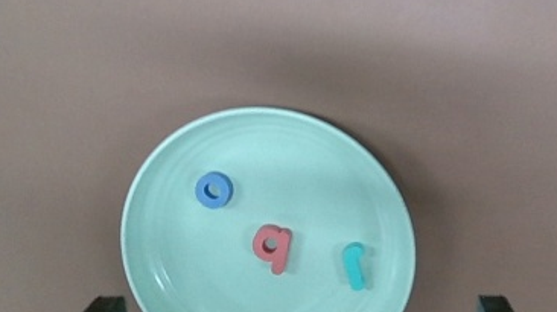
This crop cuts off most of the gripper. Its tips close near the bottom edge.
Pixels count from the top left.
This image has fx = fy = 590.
1. How far should I advance the hand so its fingertips are level with the pale mint-green plate at (171,285)? Tell me briefly.
Around 24.6 cm forward.
2. Compared with the jaws, is the pale mint-green plate at (171,285) on the left or the right? Tell me briefly.
From what I can see, left.
